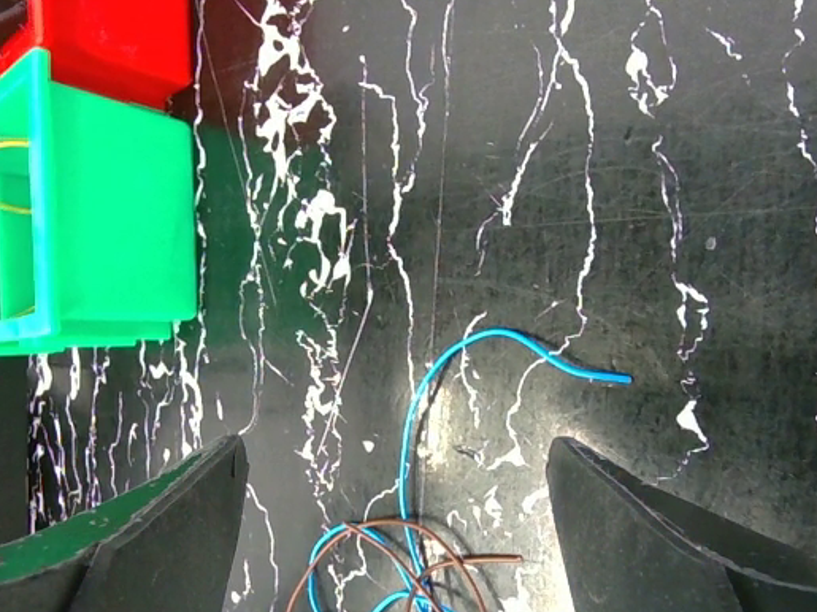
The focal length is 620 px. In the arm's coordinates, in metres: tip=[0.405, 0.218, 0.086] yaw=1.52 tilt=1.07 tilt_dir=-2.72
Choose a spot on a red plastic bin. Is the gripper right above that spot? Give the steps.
Red plastic bin: at (116, 38)
Where the gripper would land: (537, 432)
Gap right in the image: about -0.184 m
Gap up in the image: about 0.179 m
Image right, in the arm's axes = (cos(yaw), sin(yaw)) = (cos(1.52), sin(1.52)) = (0.051, 0.999)
Image up, in the arm's axes = (-sin(yaw), cos(yaw)) = (-0.999, 0.051)
Move = gap right * image right + gap up * image up = -0.184 * (0.051, 0.999) + 0.179 * (-0.999, 0.051) = (-0.188, -0.175) m
Goal = tip + move = (0.405, 0.218) + (-0.188, -0.175) = (0.217, 0.043) m
Distance to move = sqrt((-0.188)^2 + (-0.175)^2) = 0.257 m
Lined up (within 0.02 m)? 0.257 >= 0.02, so no
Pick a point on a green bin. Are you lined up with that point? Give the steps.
Green bin: at (99, 263)
Where the gripper would land: (537, 432)
Gap right in the image: about -0.184 m
Gap up in the image: about 0.072 m
Image right, in the arm's axes = (cos(yaw), sin(yaw)) = (cos(1.52), sin(1.52)) = (0.051, 0.999)
Image up, in the arm's axes = (-sin(yaw), cos(yaw)) = (-0.999, 0.051)
Move = gap right * image right + gap up * image up = -0.184 * (0.051, 0.999) + 0.072 * (-0.999, 0.051) = (-0.081, -0.180) m
Goal = tip + move = (0.405, 0.218) + (-0.081, -0.180) = (0.324, 0.038) m
Distance to move = sqrt((-0.081)^2 + (-0.180)^2) = 0.197 m
Lined up (within 0.02 m)? 0.197 >= 0.02, so no
